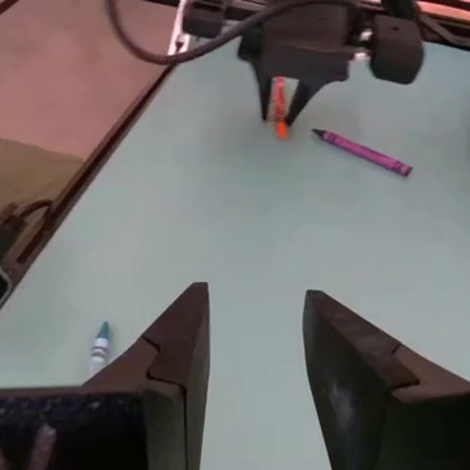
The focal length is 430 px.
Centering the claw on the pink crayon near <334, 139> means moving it 9.1 centimetres right and 0.6 centimetres up.
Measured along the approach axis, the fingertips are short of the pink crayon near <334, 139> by 28.4 centimetres.
